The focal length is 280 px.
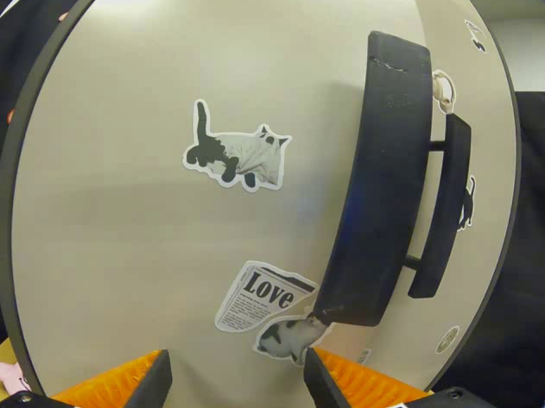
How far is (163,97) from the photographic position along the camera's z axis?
0.118m

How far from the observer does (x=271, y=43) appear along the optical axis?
0.428ft

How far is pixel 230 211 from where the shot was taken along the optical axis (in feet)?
0.454

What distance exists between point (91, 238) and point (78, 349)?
9.2 centimetres

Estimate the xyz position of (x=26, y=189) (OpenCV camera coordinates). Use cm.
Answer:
(-12.6, -1.2, 10.1)

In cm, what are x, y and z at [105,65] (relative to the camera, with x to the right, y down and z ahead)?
(-8.1, -8.2, 10.5)

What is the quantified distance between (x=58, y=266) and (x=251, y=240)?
110mm

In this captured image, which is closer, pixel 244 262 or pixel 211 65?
pixel 211 65

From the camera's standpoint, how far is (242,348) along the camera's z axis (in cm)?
15.4

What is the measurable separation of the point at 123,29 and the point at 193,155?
0.304 feet

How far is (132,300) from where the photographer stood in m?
0.129

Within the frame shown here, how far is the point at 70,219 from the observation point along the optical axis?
0.112 metres

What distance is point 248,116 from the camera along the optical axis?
0.133 meters

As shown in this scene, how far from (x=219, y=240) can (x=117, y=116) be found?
0.089 m

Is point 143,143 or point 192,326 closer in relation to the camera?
point 143,143

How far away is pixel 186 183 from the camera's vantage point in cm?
12.9

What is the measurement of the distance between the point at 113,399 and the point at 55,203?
4.34 inches

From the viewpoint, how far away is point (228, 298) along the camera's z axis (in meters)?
0.146

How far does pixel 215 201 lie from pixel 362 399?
126 mm

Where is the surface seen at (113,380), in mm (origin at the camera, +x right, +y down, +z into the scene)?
(-70, 91, 85)
